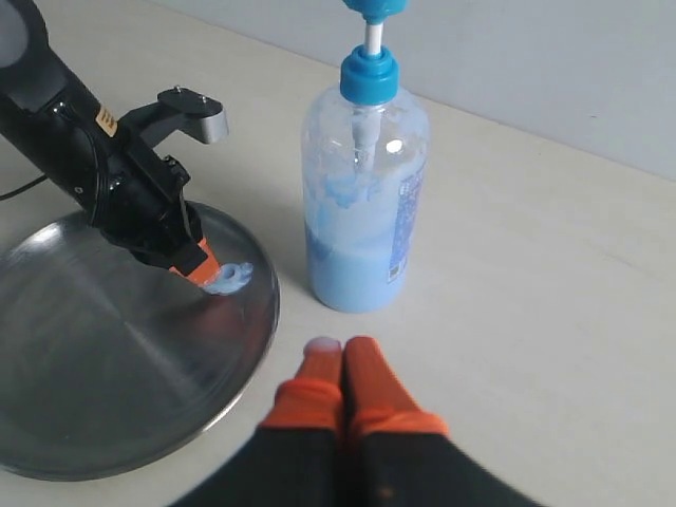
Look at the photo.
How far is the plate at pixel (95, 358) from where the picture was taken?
42.2 centimeters

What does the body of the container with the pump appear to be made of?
Clear plastic

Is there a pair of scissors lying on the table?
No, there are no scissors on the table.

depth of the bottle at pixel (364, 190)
34.7 centimeters

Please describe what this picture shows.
A black robotic gripper with orange fingertips touches a blob of pale blue substance on a dark round plate, beside a pump bottle of blue liquid on a light table, while another pair of orange-tipped fingers appears in the foreground.

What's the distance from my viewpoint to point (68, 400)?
39.8 centimeters

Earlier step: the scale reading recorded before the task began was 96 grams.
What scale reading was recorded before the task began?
96 grams

